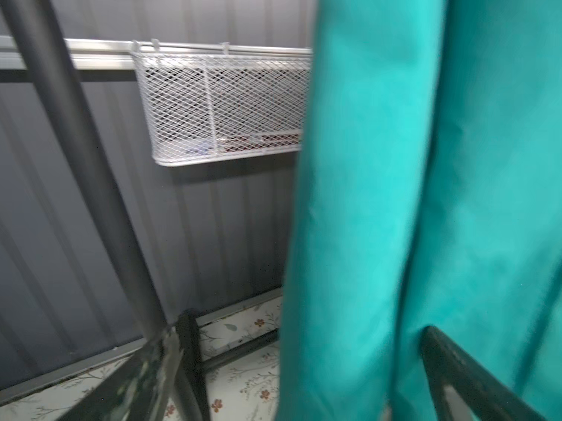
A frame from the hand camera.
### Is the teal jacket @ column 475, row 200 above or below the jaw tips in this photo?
Above

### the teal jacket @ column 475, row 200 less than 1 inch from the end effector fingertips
Nope

